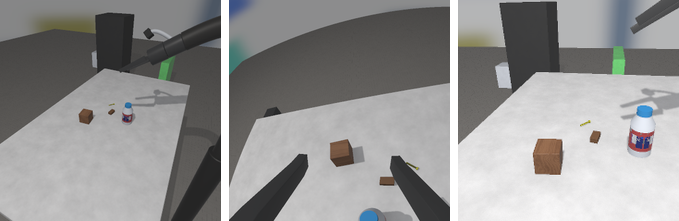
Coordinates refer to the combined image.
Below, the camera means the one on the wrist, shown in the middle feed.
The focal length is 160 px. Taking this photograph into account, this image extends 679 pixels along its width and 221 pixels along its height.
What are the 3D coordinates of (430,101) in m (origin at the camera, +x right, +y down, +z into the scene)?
(0.299, -0.030, 0.470)

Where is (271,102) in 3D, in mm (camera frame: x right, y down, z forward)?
(-944, -108, 2079)

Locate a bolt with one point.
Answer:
(412,166)

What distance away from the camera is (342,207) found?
0.336 m

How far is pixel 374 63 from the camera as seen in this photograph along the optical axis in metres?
1.946

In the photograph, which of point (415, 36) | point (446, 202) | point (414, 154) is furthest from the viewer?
point (415, 36)

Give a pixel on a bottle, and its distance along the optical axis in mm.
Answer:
(371,220), 215 mm

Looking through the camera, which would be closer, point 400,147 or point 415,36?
point 400,147

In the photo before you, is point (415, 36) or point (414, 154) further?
point (415, 36)

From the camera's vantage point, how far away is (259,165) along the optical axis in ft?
1.667

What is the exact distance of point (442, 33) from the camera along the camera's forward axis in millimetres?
2082

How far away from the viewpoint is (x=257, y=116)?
1956 millimetres

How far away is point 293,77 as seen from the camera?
2.380 m

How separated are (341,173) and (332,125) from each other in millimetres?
181

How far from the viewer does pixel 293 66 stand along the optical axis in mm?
2697

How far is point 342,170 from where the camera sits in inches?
16.09

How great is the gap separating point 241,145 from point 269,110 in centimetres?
65.2

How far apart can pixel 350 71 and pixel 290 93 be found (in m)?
0.841

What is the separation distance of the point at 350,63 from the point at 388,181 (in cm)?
196.3

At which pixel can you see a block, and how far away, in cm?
[387, 181], 33.9 cm
